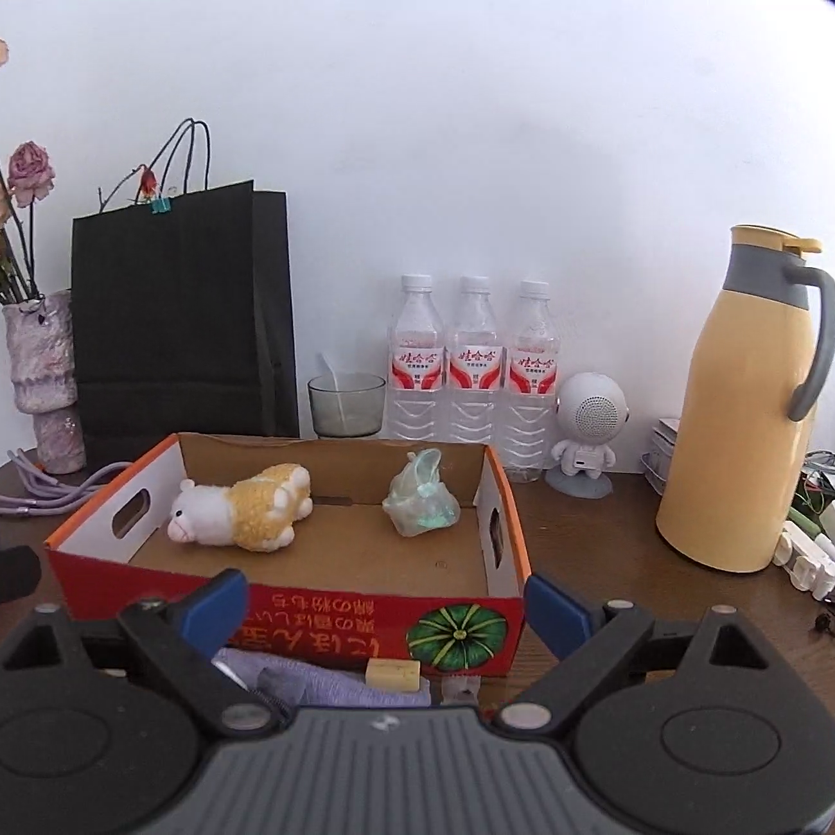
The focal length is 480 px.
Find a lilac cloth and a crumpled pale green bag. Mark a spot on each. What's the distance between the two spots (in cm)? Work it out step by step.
Lilac cloth: pixel (316, 681), depth ≈ 22.4 cm
Crumpled pale green bag: pixel (422, 495), depth ≈ 39.8 cm
Difference in the image plane ≈ 10.7 cm
Depth difference = 39.8 - 22.4 = 17.4 cm
Distance = √(difference in the image plane² + depth difference²) = √(10.7² + 17.4²) = 20.4 cm
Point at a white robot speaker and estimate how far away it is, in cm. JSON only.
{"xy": [589, 424], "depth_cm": 47.4}
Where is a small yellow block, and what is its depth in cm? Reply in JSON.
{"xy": [393, 673], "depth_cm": 25.8}
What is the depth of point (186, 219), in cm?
39.7
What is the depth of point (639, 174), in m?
0.419
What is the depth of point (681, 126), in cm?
38.2
